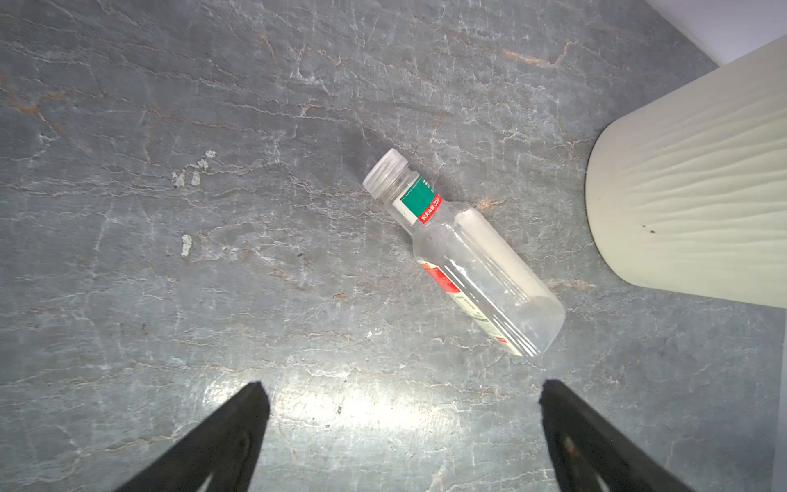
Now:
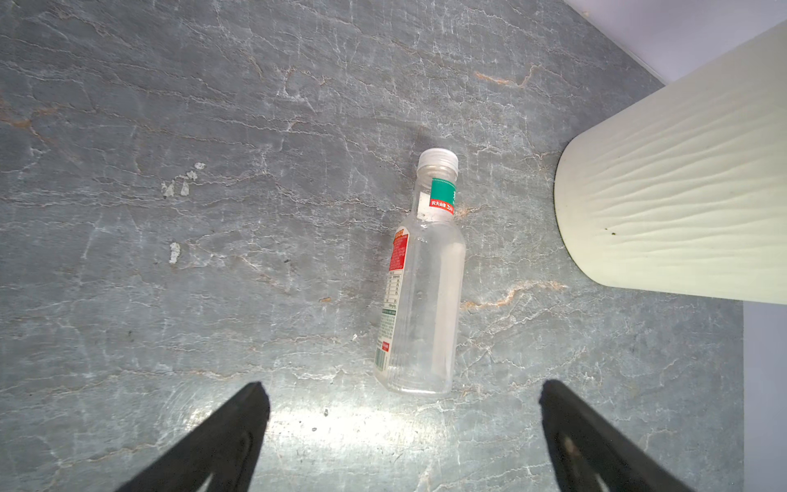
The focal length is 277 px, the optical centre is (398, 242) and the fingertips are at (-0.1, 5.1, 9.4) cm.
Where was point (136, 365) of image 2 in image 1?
[150, 358]
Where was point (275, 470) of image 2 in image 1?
[288, 465]
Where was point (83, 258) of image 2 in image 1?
[95, 250]
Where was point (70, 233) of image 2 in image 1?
[82, 224]
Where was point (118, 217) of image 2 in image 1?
[129, 208]
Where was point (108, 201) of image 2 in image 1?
[119, 191]
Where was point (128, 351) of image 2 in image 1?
[142, 344]
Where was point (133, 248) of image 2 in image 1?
[145, 239]
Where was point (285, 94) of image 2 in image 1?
[298, 76]
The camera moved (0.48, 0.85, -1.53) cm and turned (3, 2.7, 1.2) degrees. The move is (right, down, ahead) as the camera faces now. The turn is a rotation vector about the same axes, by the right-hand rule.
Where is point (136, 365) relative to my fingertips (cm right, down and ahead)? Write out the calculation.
In image 1: (150, 358)
Lens distortion: small
With the camera's turn undone = (150, 358) rotated by (-3, -2.7, -1.2) degrees = (122, 387)
Disparity in y = 387 - 365 = 22 px
Pixels from centre = 387 - 242 = 145 px
Depth = (focal length · move down - pixels from centre · move ahead) / disparity = (277 · 0.85 - 145 · (-1.53)) / 22 = (235.45 - (-221.85)) / 22 = 457.3 / 22 = 20.8 cm
Right of the camera ≈ -19.8 cm
Down from the camera ≈ 8.7 cm
From the fingertips = (right, down, depth) - fingertips = (-19.8, 8.7, 20.8) - (-0.1, 5.1, 9.4) = (-19.7, 3.6, 11.4) cm
Is that point where the fingertips would close? no
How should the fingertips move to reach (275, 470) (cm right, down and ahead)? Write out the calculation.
In image 1: (288, 465)
Lens distortion: small
With the camera's turn undone = (288, 465) rotated by (-3, -2.7, -1.2) degrees = (272, 498)
Disparity in y = 498 - 470 = 28 px
Pixels from centre = 498 - 242 = 256 px
Depth = (focal length · move down - pixels from centre · move ahead) / disparity = (277 · 0.85 - 256 · (-1.53)) / 28 = (235.45 - (-391.68)) / 28 = 627.13 / 28 = 22.4 cm
Right of the camera ≈ -10.0 cm
Down from the camera ≈ 17.3 cm
From the fingertips = (right, down, depth) - fingertips = (-10.0, 17.3, 22.4) - (-0.1, 5.1, 9.4) = (-9.9, 12.2, 13.0) cm
Is that point where the fingertips would close? no
